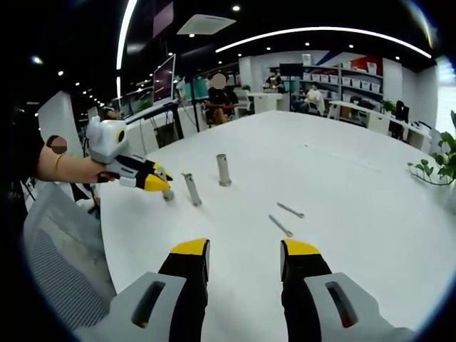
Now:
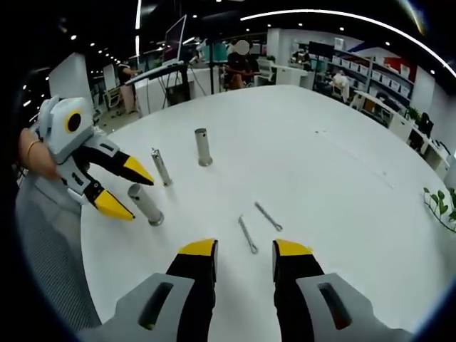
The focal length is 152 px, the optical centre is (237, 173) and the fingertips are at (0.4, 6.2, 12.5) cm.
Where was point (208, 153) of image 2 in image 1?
[227, 175]
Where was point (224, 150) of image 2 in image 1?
[238, 172]
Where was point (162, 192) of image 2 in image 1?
[195, 211]
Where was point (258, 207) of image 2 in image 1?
[281, 206]
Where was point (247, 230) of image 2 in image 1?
[279, 222]
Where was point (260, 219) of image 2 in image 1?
[285, 213]
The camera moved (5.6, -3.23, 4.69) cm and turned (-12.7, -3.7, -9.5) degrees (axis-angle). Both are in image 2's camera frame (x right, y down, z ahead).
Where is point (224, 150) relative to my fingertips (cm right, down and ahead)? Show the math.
Same point in image 1: (238, 172)
Lens distortion: small
Corrected for the turn = (238, 172) rotated by (12.7, 3.7, 9.5) degrees = (251, 139)
Shift in x = 251 - 224 = 27 px
Pixels from centre = 251 - 237 = 14 px
Depth = (focal length * move right - pixels from centre * move ahead) / shift = (152 * 5.6 - 14 * 4.69) / 27 = (851.2 - 65.66) / 27 = 785.54 / 27 = 29.1 cm
Right of the camera = (x - centre x) * depth / focal length = (224 - 237) * 29.1 / 152 = -2.5 cm
Down from the camera = (y - centre y) * depth / focal length = (150 - 173) * 29.1 / 152 = -4.4 cm
From the fingertips = (right, down, depth) - fingertips = (-2.5, -4.4, 29.1) - (0.4, 6.2, 12.5) = (-2.9, -10.6, 16.6) cm
Between the fingers? no
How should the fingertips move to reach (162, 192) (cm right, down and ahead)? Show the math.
Same point in image 1: (195, 211)
Lens distortion: too large to triangulate
Depth ~ 21.8 cm
Right of the camera ~ -11.8 cm
Down from the camera ~ 2.9 cm
From the fingertips = (right, down, depth) - fingertips = (-11.8, 2.9, 21.8) - (0.4, 6.2, 12.5) = (-12.2, -3.3, 9.3) cm
Between the fingers? no
